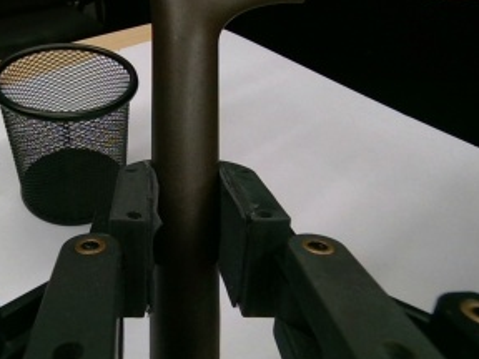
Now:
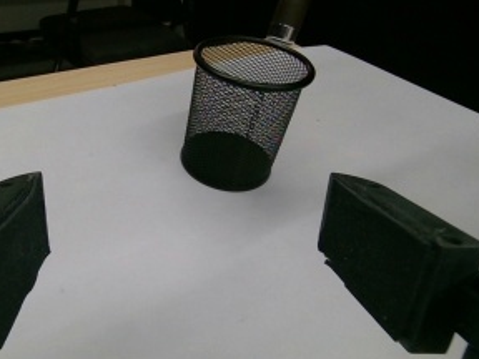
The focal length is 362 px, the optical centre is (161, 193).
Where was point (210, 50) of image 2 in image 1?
[23, 65]
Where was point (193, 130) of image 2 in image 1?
[16, 162]
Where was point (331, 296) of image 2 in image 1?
hidden
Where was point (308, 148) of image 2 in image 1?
hidden
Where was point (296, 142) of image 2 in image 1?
hidden
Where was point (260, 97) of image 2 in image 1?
[64, 127]
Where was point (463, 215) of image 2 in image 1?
[329, 217]
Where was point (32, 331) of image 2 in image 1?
out of view
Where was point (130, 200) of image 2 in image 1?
out of view
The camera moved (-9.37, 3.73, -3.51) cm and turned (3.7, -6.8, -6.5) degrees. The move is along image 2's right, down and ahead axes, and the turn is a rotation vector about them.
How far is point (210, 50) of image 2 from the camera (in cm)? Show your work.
In image 1: (23, 65)
Lens distortion: small
Without the rotation = (23, 65) rotated by (-3.7, 6.8, 6.5) degrees = (86, 83)
Shift in x = 86 - 210 = -124 px
Pixels from centre = 86 - 161 = -75 px
Depth = (focal length · move right - pixels from centre · move ahead) / shift = (362 · (-9.37) - (-75) · (-3.51)) / (-124) = (-3391.94 - 263.25) / (-124) = -3655.19 / (-124) = 29.5 cm
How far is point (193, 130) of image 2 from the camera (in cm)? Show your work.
In image 1: (16, 162)
Lens distortion: small
Without the rotation = (16, 162) rotated by (-3.7, 6.8, 6.5) degrees = (67, 173)
Shift in x = 67 - 193 = -126 px
Pixels from centre = 67 - 161 = -94 px
Depth = (focal length · move right - pixels from centre · move ahead) / shift = (362 · (-9.37) - (-94) · (-3.51)) / (-126) = (-3391.94 - 329.94) / (-126) = -3721.88 / (-126) = 29.5 cm
